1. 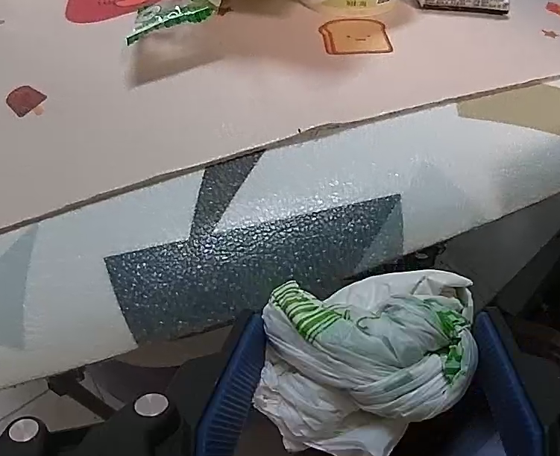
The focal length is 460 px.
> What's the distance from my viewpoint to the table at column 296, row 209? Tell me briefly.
Roughly 7.2 inches from the viewpoint.
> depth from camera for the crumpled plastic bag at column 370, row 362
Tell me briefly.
4.3 inches from the camera.
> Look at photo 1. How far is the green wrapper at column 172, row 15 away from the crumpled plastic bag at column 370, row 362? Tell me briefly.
It's about 8.3 inches.
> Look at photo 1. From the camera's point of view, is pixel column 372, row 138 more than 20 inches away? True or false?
false
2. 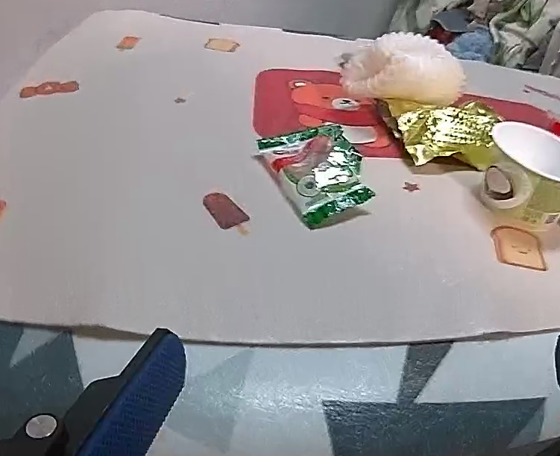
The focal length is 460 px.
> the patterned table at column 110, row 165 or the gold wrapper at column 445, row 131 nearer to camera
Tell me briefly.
It's the patterned table.
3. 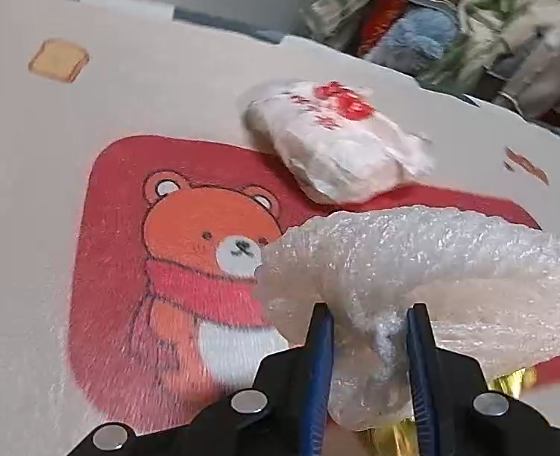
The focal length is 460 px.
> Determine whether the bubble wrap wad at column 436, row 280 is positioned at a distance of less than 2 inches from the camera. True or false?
false
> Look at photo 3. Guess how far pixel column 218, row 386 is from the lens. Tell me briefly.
I'd say 8.2 inches.
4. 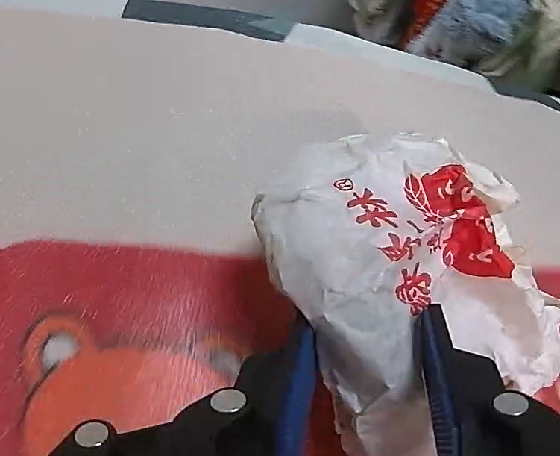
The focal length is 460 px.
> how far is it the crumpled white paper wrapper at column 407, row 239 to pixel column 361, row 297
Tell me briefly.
Just about 0.9 inches.
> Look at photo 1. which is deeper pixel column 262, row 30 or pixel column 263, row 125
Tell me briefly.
The farther one is pixel column 262, row 30.
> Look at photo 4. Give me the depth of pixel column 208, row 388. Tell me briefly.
Its depth is about 5.9 inches.
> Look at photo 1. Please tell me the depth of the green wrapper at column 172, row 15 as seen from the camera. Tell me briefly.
The depth is 9.2 inches.
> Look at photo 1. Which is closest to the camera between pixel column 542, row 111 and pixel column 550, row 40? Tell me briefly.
Looks like pixel column 542, row 111.
